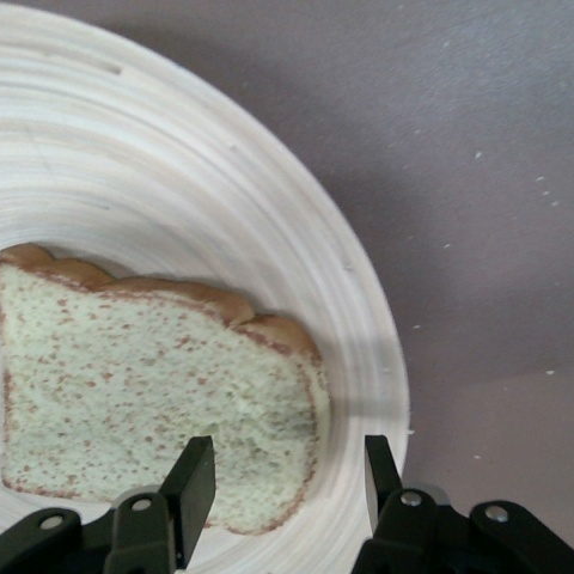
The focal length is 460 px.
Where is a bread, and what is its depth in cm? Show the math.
Position in the image: (150, 372)
Edges: (4, 364), (328, 426)
Apparent span = sqrt((328 - 4)^2 + (426 - 364)^2) = 330 px
Physical span: about 13.3 cm
Depth = focal length * physical span / apparent span = 460 * 13.3 / 330 = 18.5 cm
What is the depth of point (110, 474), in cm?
19.5
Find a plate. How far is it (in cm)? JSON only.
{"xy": [113, 156], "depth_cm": 17.2}
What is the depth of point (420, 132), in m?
0.188
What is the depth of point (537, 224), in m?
0.197
